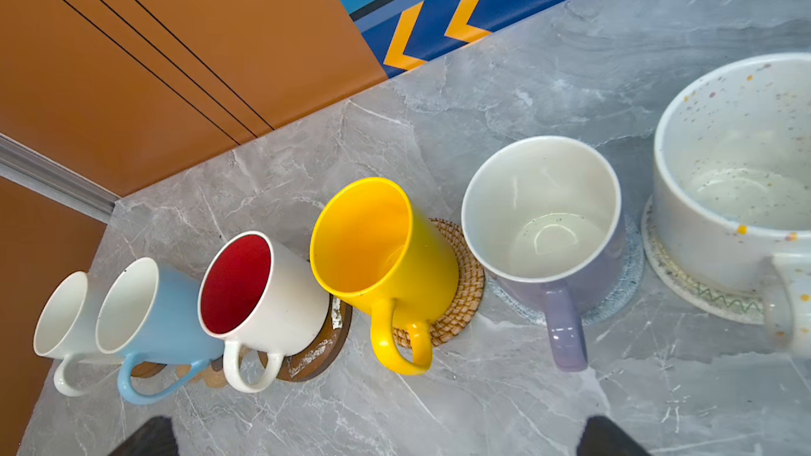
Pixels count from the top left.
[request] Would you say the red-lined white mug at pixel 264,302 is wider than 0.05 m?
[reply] yep
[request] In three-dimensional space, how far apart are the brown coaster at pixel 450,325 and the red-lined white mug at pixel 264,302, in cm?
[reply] 14.5 cm
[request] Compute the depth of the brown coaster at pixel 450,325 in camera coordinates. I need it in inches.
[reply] 12.3 in
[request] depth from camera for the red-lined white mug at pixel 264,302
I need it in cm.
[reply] 30.5 cm
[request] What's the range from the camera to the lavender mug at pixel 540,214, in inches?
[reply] 11.9 in
